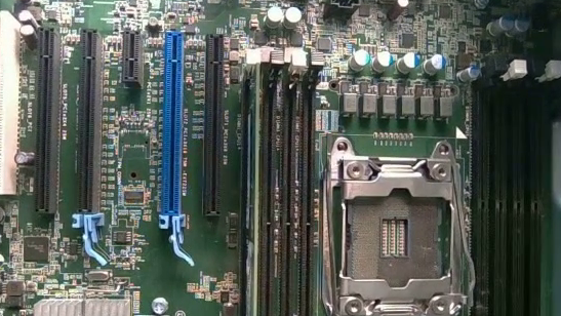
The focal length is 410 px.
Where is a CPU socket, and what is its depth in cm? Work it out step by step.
Position in the image: (391, 215)
Opposite edges: (322, 236), (463, 236)
Apparent size = 463 - 322 = 141 px
True size ≈ 7.8 cm
Depth = focal length * true size / apparent size = 410 * 7.8 / 141 = 22.7 cm
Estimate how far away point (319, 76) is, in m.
0.200
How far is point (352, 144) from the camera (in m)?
0.213
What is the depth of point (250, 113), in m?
0.193
